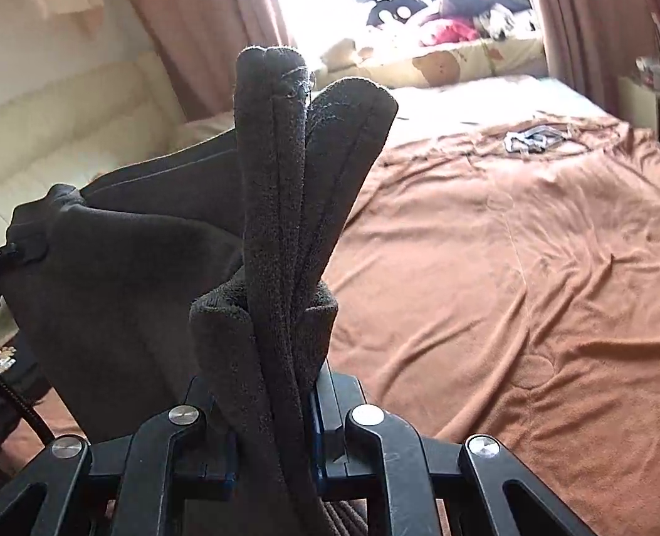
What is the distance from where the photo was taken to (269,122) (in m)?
0.082

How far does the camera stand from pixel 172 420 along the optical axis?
80 millimetres

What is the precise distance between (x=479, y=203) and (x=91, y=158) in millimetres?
1346

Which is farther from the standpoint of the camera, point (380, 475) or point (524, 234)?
point (524, 234)

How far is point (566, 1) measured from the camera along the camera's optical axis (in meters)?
1.174

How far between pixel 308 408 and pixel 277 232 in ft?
0.146

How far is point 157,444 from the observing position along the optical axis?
7.1 centimetres

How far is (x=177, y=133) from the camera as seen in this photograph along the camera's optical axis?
170.3cm

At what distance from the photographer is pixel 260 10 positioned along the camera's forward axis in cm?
129.1

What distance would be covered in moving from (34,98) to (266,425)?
153.3 centimetres

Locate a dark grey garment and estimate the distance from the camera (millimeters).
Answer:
[128,297], 158 millimeters

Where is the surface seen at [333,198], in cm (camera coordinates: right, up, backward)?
(0.1, 1.6, -9.0)

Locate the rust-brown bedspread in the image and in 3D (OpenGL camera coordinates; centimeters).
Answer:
[529,297], at (26.0, -4.0, -46.5)

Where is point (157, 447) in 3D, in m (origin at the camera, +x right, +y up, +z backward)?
(-0.034, -0.037, -0.069)

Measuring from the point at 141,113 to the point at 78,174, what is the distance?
0.486m

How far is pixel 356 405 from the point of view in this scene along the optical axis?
93 millimetres

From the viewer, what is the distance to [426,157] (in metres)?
0.888

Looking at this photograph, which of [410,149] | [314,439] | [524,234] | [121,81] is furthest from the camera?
[121,81]

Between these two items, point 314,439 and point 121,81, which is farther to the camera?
point 121,81
